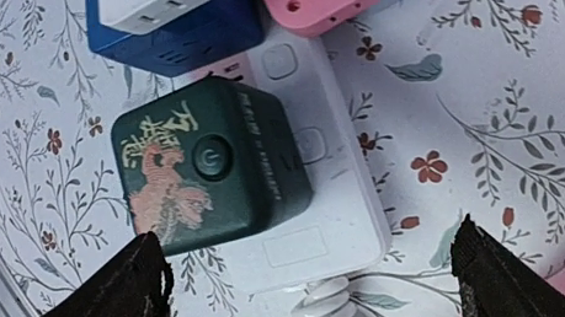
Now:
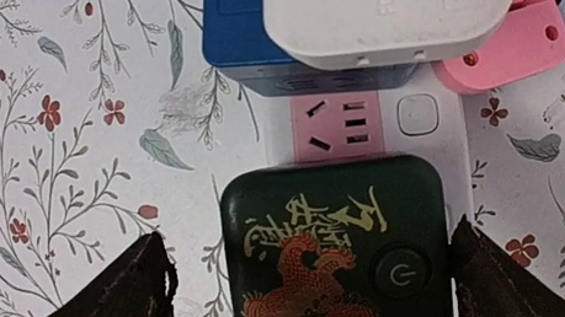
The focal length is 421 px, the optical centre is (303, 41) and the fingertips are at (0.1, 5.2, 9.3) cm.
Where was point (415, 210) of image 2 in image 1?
[213, 110]
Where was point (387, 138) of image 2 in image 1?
[258, 84]
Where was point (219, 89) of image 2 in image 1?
[159, 87]
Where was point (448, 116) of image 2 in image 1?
[304, 57]
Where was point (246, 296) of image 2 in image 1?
[130, 196]
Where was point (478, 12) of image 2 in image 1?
out of view
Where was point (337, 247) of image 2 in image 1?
[172, 147]
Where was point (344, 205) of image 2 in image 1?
[170, 117]
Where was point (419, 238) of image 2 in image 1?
[219, 130]
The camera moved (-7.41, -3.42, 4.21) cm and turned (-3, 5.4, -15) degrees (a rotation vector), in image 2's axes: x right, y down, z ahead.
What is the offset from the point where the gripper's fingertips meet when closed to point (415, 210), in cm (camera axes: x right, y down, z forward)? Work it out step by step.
Same point in image 1: (213, 110)
Lens distortion: large, but it mostly cancels out here
Corrected for the turn = (213, 110) rotated by (3, -5.4, 15) degrees = (159, 58)
Disparity in x = 159 - 415 = -256 px
Pixels from centre = 159 - 303 = -144 px
Depth = (focal length * move right - pixels from centre * move ahead) / disparity = (421 * (-7.41) - (-144) * 4.21) / (-256) = (-3119.61 - (-606.24)) / (-256) = -2513.37 / (-256) = 9.8 cm
Right of the camera: about 2.8 cm
Down from the camera: about 4.3 cm
From the fingertips = (right, down, depth) - fingertips = (2.8, 4.3, 9.8) - (0.1, 5.2, 9.3) = (2.7, -0.9, 0.5) cm
Between the fingers? maybe
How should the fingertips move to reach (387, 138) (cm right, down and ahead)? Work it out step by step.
Same point in image 1: (258, 84)
Lens distortion: small
Corrected for the turn = (258, 84) rotated by (3, -5.4, 15) degrees = (211, 44)
Disparity in x = 211 - 387 = -176 px
Pixels from centre = 211 - 303 = -92 px
Depth = (focal length * move right - pixels from centre * move ahead) / disparity = (421 * (-7.41) - (-92) * 4.21) / (-176) = (-3119.61 - (-387.32)) / (-176) = -2732.29 / (-176) = 15.5 cm
Right of the camera: about 3.2 cm
Down from the camera: about 3.7 cm
From the fingertips = (right, down, depth) - fingertips = (3.2, 3.7, 15.5) - (0.1, 5.2, 9.3) = (3.1, -1.5, 6.2) cm
Between the fingers? no
